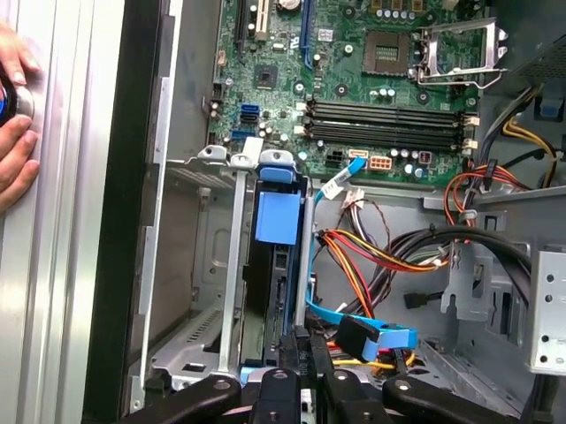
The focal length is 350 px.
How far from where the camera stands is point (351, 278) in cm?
26.7

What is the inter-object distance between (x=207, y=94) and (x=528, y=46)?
0.264m

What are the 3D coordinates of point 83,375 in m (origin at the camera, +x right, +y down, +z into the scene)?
(-0.202, 0.161, 0.350)

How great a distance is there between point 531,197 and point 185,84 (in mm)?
255

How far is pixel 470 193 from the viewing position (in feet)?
0.991

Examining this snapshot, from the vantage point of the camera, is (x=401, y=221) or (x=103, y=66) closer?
(x=401, y=221)

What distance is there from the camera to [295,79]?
32.6 centimetres

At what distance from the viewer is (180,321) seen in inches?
11.16

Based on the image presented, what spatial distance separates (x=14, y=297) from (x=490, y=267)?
0.446 meters

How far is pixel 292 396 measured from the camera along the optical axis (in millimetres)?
97

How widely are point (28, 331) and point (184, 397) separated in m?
0.351

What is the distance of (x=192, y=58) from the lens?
0.900ft

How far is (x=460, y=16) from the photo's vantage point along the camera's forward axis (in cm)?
32.0

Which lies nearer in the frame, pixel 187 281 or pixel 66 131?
pixel 187 281

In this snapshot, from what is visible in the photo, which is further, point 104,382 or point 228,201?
point 228,201

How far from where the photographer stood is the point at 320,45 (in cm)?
32.7

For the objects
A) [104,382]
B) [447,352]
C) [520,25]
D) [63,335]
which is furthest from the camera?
[63,335]

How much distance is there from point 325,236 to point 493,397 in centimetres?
16.1

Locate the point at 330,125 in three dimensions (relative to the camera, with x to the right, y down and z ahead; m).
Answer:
(0.043, -0.083, 0.319)

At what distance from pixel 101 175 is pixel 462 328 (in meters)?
0.375

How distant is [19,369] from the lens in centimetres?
35.0

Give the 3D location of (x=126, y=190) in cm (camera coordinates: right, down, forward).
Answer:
(-7.7, -1.3, 17.1)

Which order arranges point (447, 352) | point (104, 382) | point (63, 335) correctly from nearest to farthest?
point (104, 382)
point (447, 352)
point (63, 335)
